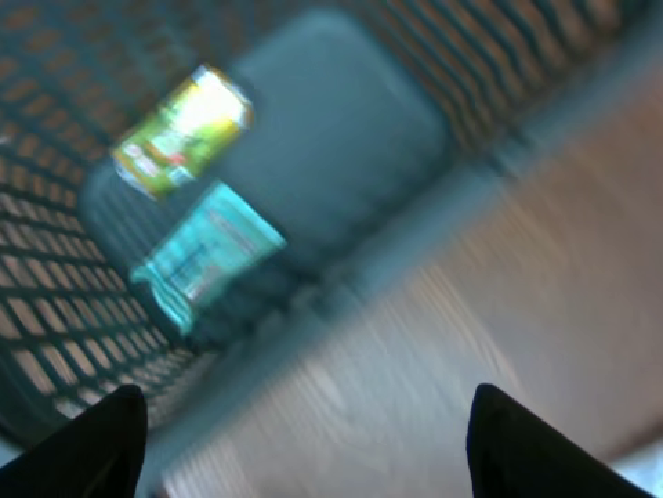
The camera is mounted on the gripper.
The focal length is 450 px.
Q: Could you estimate how far the point at (648, 206) is from the camera?
A: 517 mm
Q: Could you estimate how far the point at (279, 394) is from the camera?
A: 451 mm
Q: Could you estimate how far the point at (341, 347) is from the camera?
A: 464 mm
Q: Could you estimate how far the point at (304, 228) is from the camera?
A: 449 mm
